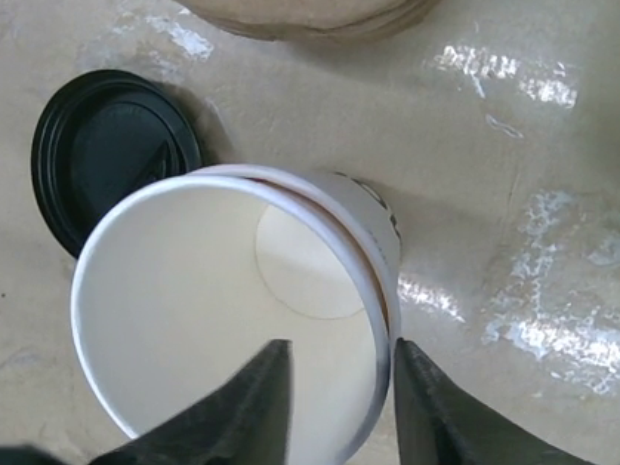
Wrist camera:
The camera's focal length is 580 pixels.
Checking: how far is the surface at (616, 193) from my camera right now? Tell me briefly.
0.23m from the camera.
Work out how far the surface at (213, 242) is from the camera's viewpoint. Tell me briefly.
The camera is 0.22m from the surface at (213, 242).
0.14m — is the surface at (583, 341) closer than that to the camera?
no
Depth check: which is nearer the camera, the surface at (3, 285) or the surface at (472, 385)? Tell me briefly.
The nearer one is the surface at (472, 385).
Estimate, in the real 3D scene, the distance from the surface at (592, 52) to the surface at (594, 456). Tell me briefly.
Roughly 0.18m in a straight line.
